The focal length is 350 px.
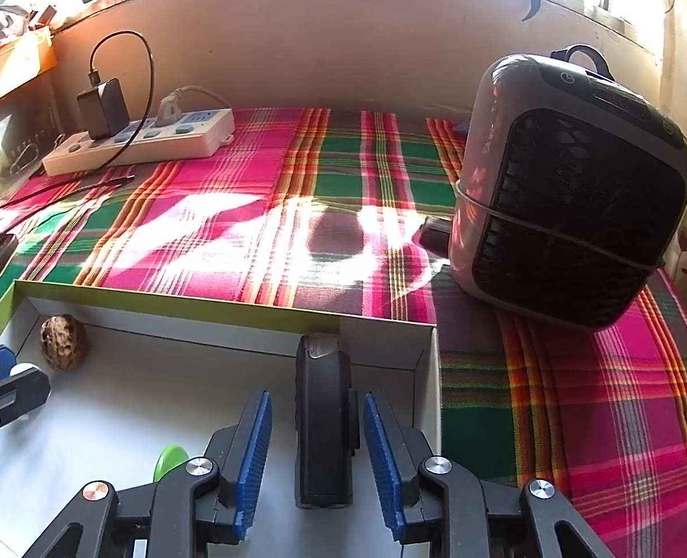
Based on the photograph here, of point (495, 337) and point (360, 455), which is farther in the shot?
point (495, 337)

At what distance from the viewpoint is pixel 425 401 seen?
0.405ft

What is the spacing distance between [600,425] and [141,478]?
8.74 inches

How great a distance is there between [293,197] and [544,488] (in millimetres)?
231

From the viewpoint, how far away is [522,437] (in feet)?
0.438

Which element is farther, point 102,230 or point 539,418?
point 102,230

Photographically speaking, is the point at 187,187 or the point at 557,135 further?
the point at 187,187

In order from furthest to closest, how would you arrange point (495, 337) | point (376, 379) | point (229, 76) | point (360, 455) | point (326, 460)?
1. point (229, 76)
2. point (495, 337)
3. point (376, 379)
4. point (360, 455)
5. point (326, 460)

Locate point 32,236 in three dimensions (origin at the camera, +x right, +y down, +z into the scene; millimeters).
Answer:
(-286, -50, 230)

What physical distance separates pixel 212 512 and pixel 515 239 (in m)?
0.151

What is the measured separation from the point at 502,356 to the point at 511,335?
1.6 centimetres

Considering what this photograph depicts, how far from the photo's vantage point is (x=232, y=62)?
374mm

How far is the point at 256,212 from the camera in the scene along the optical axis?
0.783ft

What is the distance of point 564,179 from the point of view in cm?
11.9

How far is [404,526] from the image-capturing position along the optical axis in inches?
2.42

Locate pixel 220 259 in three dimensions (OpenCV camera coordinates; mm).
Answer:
(-74, -13, 204)

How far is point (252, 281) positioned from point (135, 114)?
1.376 feet

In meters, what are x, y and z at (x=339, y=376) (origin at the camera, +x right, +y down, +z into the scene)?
(-0.001, 0.035, 0.125)

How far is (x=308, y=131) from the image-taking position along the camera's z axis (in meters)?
0.341

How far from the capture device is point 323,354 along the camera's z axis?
0.129 m

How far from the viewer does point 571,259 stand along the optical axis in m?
0.138

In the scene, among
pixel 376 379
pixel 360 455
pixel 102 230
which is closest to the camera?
pixel 360 455

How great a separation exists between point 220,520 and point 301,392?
0.063 meters
